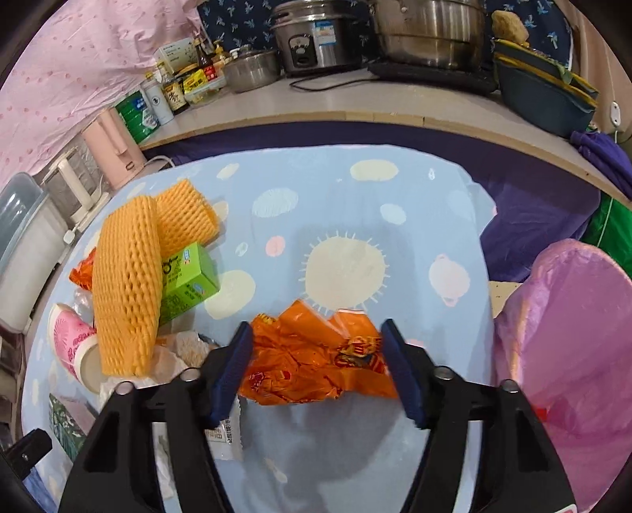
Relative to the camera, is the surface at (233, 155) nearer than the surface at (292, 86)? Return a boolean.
True

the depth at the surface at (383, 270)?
Around 17.7 cm.

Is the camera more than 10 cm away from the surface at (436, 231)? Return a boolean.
True

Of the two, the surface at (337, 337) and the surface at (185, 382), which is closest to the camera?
That would be the surface at (185, 382).

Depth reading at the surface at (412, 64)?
I'd say 35.8 cm.

